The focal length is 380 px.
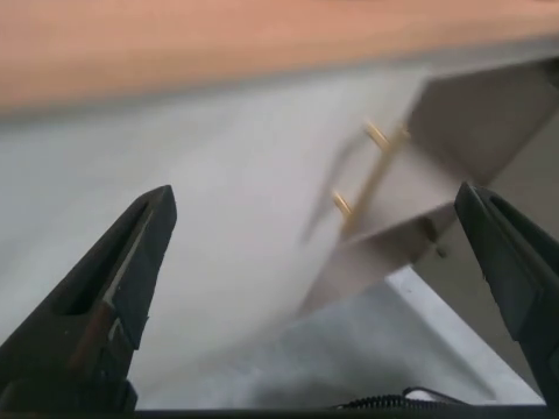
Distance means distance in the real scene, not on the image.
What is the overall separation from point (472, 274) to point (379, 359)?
29.7 cm

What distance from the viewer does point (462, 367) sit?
921 mm

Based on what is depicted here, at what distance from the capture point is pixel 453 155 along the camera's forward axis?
714mm

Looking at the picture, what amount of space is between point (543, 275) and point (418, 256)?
849 mm

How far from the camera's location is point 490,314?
794 millimetres

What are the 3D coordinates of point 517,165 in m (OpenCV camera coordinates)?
(0.409, -0.075, 0.633)

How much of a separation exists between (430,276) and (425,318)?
0.16 m

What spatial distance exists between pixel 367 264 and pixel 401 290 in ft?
0.68

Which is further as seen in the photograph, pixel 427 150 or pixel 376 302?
pixel 376 302

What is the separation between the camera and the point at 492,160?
67.5cm

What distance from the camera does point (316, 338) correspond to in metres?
0.88

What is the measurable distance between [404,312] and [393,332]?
7.0 cm

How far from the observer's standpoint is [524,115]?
60.1 cm

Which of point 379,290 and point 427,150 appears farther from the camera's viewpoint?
point 379,290

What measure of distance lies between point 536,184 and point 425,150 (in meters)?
0.19

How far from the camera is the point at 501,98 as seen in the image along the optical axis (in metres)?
0.63

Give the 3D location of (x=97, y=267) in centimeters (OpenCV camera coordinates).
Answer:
(-4.5, 1.4, 9.4)

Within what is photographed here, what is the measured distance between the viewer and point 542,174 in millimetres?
596

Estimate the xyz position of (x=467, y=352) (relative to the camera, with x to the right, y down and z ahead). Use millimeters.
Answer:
(486, 370, 950)

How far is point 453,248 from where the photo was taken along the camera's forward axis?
2.615ft
